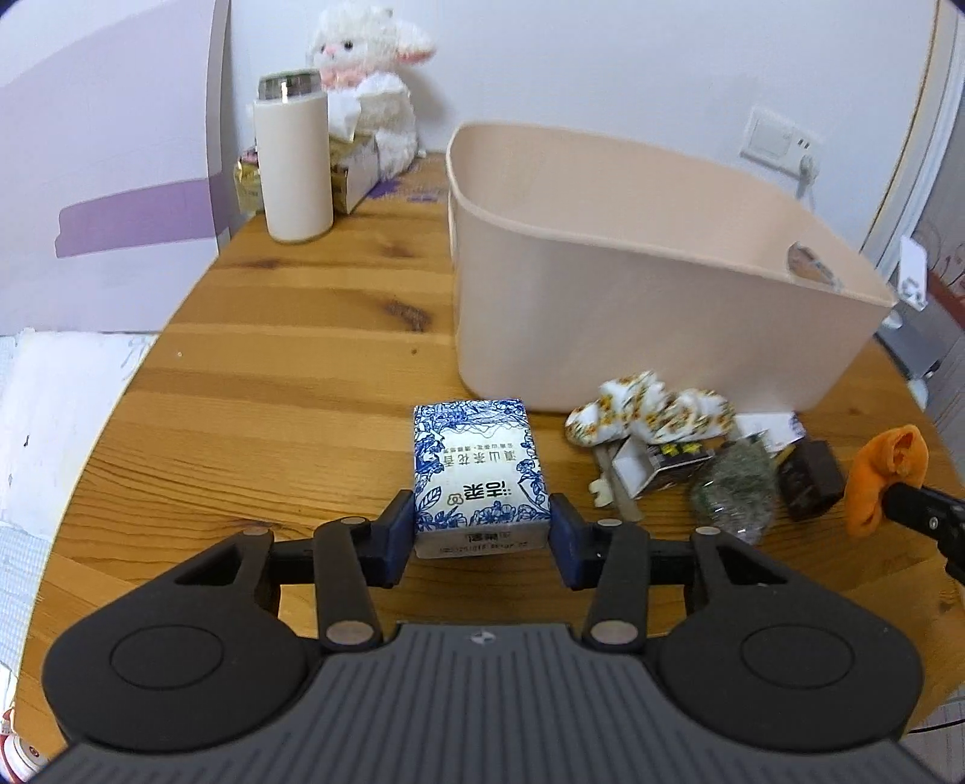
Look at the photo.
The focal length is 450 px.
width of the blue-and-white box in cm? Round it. 4
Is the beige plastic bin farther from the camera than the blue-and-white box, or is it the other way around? beige plastic bin
